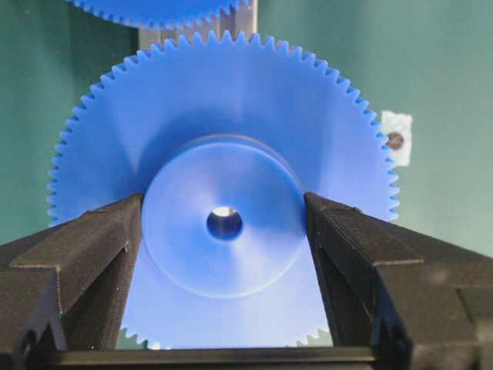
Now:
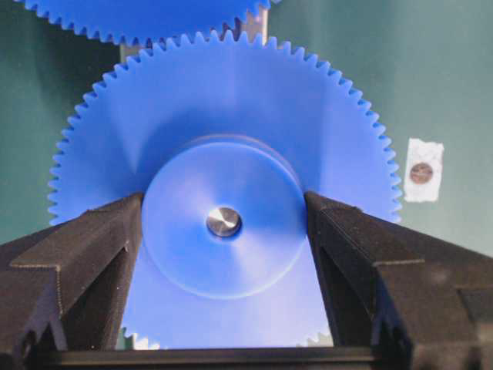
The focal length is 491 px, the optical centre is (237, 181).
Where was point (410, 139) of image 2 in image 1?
[384, 112]
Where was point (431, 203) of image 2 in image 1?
[404, 167]
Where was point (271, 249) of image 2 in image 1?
moved
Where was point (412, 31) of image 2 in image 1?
[381, 19]
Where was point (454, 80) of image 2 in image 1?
[418, 60]
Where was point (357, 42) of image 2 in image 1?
[334, 28]
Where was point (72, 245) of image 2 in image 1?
on the gripper
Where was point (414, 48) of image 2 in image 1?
[383, 34]
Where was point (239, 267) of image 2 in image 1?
moved
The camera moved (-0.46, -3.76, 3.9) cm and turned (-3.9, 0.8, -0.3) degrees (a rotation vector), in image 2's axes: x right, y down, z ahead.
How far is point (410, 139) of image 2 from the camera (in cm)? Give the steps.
Match in image 1: (384, 112)
Lens distortion: small
Corrected for the turn = (384, 112) rotated by (3.9, -0.8, 0.3) degrees = (379, 79)
Parallax in y = 79 - 139 = -60 px
Pixels from centre = 79 - 181 = -102 px
Depth = (focal length * move down - pixels from centre * move ahead) / parallax = (491 * (-3.76) - (-102) * 3.9) / (-60) = (-1846.16 - (-397.8)) / (-60) = -1448.36 / (-60) = 24.1 cm
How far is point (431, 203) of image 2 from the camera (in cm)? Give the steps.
Match in image 1: (404, 167)
Lens distortion: small
Corrected for the turn = (404, 167) rotated by (3.9, -0.8, 0.3) degrees = (397, 134)
Parallax in y = 134 - 203 = -69 px
Pixels from centre = 134 - 181 = -47 px
Depth = (focal length * move down - pixels from centre * move ahead) / parallax = (491 * (-3.76) - (-47) * 3.9) / (-69) = (-1846.16 - (-183.3)) / (-69) = -1662.86 / (-69) = 24.1 cm
